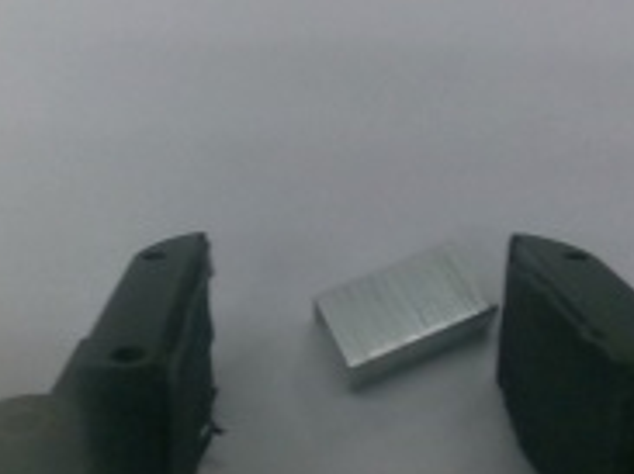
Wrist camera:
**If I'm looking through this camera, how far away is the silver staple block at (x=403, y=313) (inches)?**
I'd estimate 4 inches.

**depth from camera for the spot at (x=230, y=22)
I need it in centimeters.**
15 centimeters from the camera.

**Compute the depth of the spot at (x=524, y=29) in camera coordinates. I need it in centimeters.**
Estimated at 15 centimeters.

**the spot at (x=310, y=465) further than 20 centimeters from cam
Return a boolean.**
False

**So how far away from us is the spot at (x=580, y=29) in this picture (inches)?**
It's roughly 6 inches from the lens.

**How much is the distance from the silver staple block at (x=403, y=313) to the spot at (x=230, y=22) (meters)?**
Best guess: 0.07 meters.

